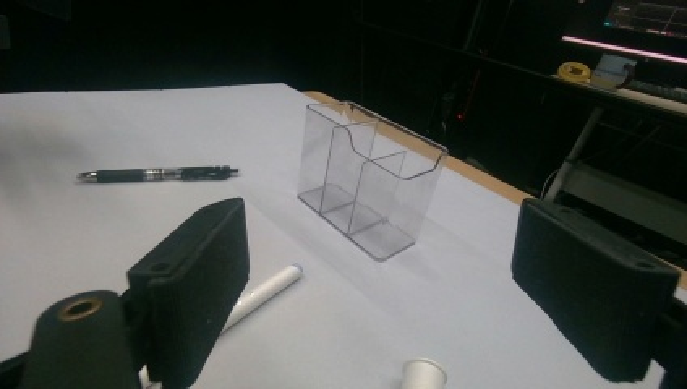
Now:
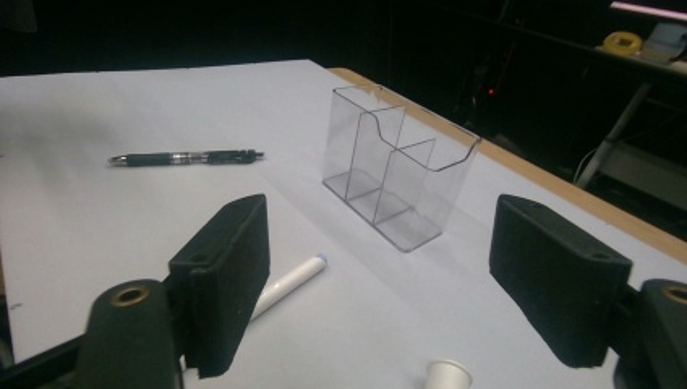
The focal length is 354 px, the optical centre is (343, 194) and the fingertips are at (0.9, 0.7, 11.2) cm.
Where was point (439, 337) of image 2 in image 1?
[415, 340]
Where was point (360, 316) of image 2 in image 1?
[336, 323]
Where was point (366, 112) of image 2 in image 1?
[340, 126]
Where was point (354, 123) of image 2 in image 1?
[327, 137]
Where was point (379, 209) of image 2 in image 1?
[354, 221]
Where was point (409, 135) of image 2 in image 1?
[381, 148]
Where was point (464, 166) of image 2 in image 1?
[433, 175]
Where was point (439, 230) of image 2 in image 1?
[412, 240]
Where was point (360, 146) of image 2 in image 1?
[334, 159]
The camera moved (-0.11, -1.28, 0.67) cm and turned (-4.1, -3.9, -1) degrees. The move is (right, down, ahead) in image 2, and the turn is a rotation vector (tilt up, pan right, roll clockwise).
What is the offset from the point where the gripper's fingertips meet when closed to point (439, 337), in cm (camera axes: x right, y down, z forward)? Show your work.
Match in image 1: (415, 340)
Lens distortion: small
With the camera's turn undone = (415, 340) rotated by (4.1, 3.9, 1) degrees = (436, 315)
Disparity in y = 315 − 337 = -22 px
Pixels from centre = 315 − 194 = 121 px
Depth = (focal length × move down − pixels from centre × move ahead) / disparity = (354 × (-1.28) − 121 × 0.67) / (-22) = (-453.12 − 81.07) / (-22) = -534.19 / (-22) = 24.3 cm
Right of the camera = (x − centre x) × depth / focal length = (439 − 343) × 24.3 / 354 = 6.6 cm
Down from the camera = (y − centre y) × depth / focal length = (337 − 194) × 24.3 / 354 = 9.8 cm
From the fingertips = (right, down, depth) − fingertips = (6.6, 9.8, 24.3) − (0.9, 0.7, 11.2) = (5.7, 9.1, 13.1) cm
Between the fingers? no
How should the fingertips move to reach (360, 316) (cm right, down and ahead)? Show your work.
Match in image 1: (336, 323)
Lens distortion: small
With the camera's turn undone = (336, 323) rotated by (4.1, 3.9, 1) degrees = (358, 295)
Disparity in y = 295 − 316 = -21 px
Pixels from centre = 295 − 194 = 101 px
Depth = (focal length × move down − pixels from centre × move ahead) / disparity = (354 × (-1.28) − 101 × 0.67) / (-21) = (-453.12 − 67.67) / (-21) = -520.79 / (-21) = 24.8 cm
Right of the camera = (x − centre x) × depth / focal length = (360 − 343) × 24.8 / 354 = 1.2 cm
Down from the camera = (y − centre y) × depth / focal length = (316 − 194) × 24.8 / 354 = 8.5 cm
From the fingertips = (right, down, depth) − fingertips = (1.2, 8.5, 24.8) − (0.9, 0.7, 11.2) = (0.3, 7.8, 13.6) cm
Between the fingers? no
